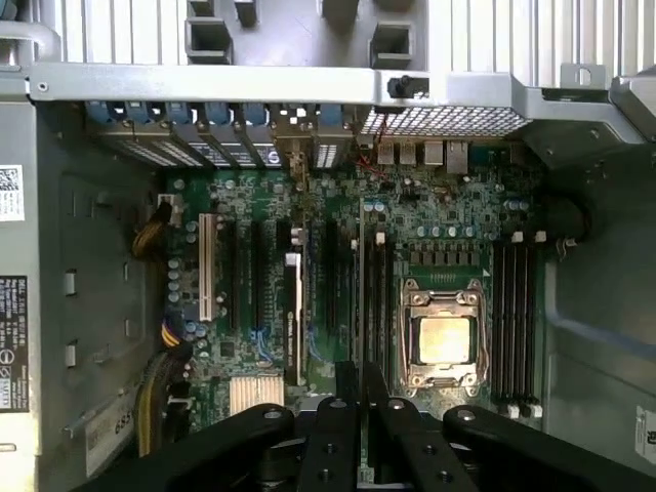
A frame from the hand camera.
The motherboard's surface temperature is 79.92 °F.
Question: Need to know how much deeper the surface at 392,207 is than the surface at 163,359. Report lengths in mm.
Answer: 81 mm

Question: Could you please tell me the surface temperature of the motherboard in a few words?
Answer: 79.92 °F

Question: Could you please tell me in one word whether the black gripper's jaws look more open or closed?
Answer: Closed

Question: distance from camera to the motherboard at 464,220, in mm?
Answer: 346 mm

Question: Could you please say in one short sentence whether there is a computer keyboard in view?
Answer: No, there is no computer keyboard in view.

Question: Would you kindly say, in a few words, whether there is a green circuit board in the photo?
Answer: Yes, there is.

